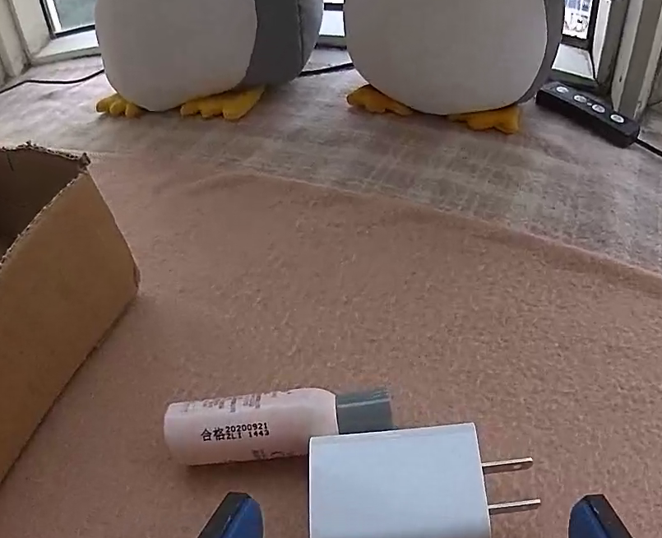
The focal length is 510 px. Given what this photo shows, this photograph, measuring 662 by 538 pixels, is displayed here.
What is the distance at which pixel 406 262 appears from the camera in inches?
8.14

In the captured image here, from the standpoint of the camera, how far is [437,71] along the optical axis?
26.2 centimetres

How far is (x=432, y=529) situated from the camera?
0.365 feet

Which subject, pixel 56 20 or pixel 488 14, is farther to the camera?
pixel 56 20

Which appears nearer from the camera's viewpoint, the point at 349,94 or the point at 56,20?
the point at 349,94

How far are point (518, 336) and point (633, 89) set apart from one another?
0.211 meters

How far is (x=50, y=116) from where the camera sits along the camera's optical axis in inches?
16.21

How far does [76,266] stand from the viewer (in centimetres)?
17.4

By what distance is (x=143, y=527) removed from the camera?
14.2 cm

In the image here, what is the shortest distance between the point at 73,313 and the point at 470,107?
8.86 inches

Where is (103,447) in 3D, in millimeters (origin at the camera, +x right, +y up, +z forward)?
(-86, -60, 165)

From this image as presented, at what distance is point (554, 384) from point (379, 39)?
0.688 feet

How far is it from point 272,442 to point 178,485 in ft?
0.131

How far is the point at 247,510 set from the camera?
0.332 ft

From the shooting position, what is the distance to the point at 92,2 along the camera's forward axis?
516mm

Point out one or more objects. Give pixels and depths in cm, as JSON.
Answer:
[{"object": "pink blanket", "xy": [658, 371], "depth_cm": 15.5}]

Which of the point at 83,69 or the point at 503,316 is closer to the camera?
the point at 503,316

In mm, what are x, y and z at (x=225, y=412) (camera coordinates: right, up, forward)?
(-32, -42, 146)
